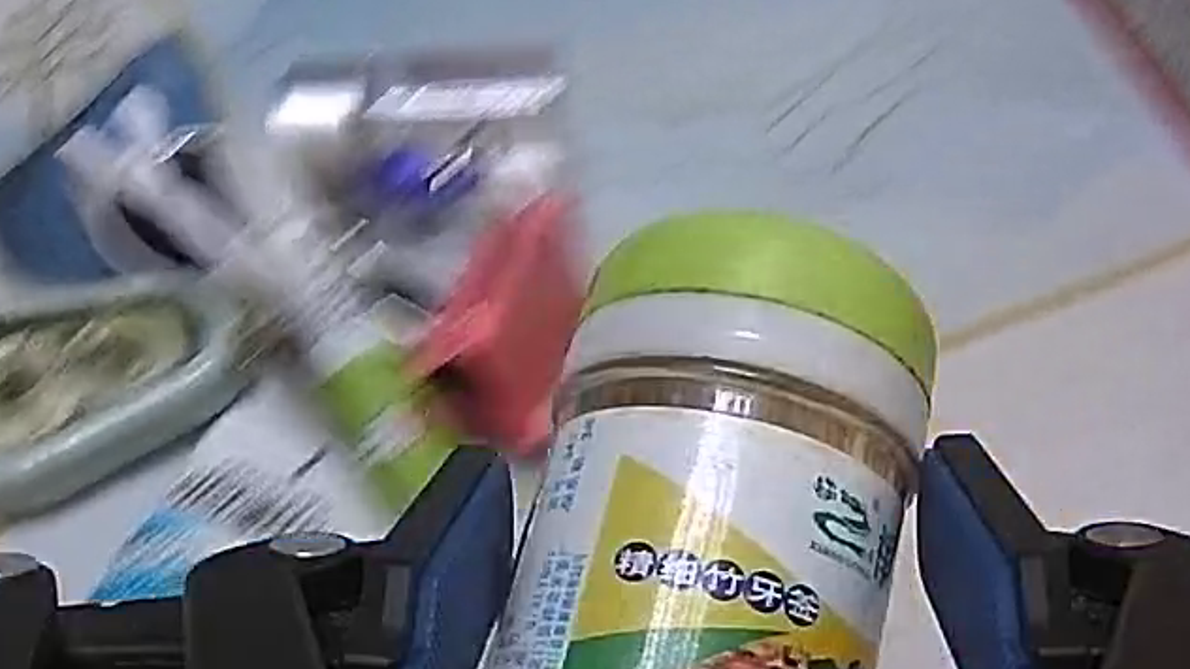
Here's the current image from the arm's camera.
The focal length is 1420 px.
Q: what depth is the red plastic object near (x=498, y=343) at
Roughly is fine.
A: 29 centimetres.
